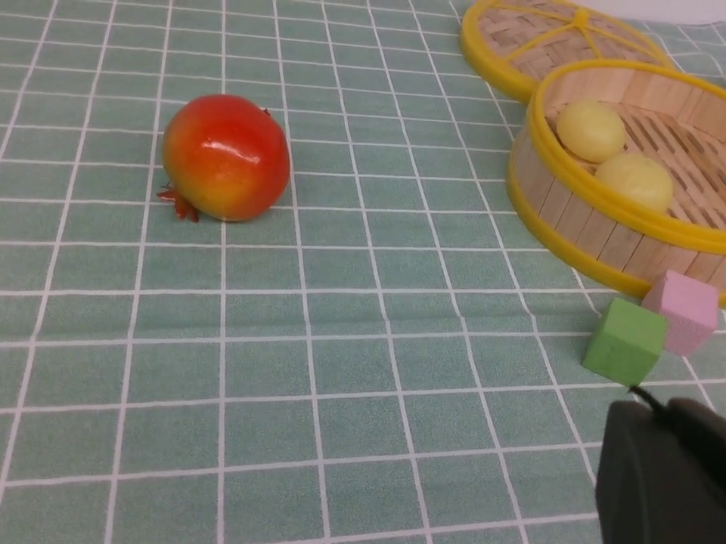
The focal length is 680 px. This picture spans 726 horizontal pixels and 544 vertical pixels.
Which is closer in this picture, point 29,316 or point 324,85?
point 29,316

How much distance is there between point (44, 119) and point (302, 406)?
0.292 meters

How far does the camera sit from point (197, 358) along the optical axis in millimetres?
369

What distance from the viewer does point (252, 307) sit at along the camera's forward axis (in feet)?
1.314

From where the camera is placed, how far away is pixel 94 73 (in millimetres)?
539

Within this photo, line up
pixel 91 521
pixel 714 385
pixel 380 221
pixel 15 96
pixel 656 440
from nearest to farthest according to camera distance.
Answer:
pixel 656 440, pixel 91 521, pixel 714 385, pixel 380 221, pixel 15 96

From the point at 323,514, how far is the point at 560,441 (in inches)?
5.33

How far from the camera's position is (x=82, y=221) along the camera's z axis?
427 mm

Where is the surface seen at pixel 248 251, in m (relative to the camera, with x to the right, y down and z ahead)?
(-0.071, -0.013, 0.431)

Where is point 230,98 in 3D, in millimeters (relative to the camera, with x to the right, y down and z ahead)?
(-82, -107, 428)

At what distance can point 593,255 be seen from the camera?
17.72 inches

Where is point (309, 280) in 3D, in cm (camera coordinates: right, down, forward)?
(-3.3, 0.5, 42.1)

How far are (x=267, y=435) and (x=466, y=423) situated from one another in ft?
0.349

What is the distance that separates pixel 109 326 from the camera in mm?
376

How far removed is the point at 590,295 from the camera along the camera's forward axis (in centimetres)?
44.8

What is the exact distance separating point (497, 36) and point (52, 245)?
0.457m

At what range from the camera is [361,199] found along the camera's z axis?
0.484 m

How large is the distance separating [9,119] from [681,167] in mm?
493

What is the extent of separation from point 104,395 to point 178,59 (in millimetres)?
331

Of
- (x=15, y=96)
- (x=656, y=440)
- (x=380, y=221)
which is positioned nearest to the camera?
(x=656, y=440)

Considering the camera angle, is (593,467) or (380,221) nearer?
(593,467)

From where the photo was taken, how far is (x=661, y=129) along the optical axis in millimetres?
558

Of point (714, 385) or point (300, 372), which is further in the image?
point (714, 385)
